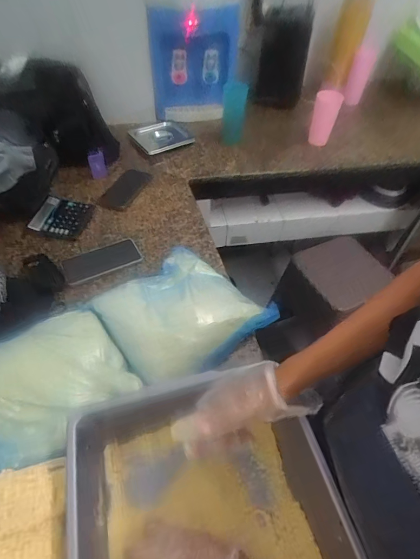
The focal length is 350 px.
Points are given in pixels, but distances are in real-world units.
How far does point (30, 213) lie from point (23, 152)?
159mm

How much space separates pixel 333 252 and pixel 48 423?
37.32 inches

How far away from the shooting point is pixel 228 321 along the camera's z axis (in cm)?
61.7

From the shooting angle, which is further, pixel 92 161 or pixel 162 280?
pixel 92 161

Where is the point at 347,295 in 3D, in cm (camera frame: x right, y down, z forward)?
(42.3, 4.9, 106.1)

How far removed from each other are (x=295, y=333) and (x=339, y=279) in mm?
225

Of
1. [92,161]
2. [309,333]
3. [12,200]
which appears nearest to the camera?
[12,200]

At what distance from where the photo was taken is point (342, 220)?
1.224 metres

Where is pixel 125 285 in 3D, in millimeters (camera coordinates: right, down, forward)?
(-159, 12, 654)

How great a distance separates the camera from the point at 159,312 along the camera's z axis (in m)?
0.616

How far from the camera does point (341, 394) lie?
17.06 inches

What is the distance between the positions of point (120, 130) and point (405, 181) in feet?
3.122

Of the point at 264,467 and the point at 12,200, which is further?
the point at 12,200

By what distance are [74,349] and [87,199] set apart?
1.563ft

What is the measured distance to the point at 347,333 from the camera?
1.373ft

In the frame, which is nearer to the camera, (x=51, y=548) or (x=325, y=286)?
(x=51, y=548)

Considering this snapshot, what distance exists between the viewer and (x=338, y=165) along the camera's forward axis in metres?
1.041

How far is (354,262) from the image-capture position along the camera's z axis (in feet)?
3.598

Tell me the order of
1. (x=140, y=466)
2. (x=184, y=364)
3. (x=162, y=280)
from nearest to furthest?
(x=140, y=466)
(x=184, y=364)
(x=162, y=280)

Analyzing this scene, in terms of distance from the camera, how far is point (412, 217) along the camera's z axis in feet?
4.064

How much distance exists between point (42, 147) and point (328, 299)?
2.900 feet

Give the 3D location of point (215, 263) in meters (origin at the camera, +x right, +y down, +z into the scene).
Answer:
(0.012, -0.038, 0.794)

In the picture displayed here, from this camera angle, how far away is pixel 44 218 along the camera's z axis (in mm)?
834
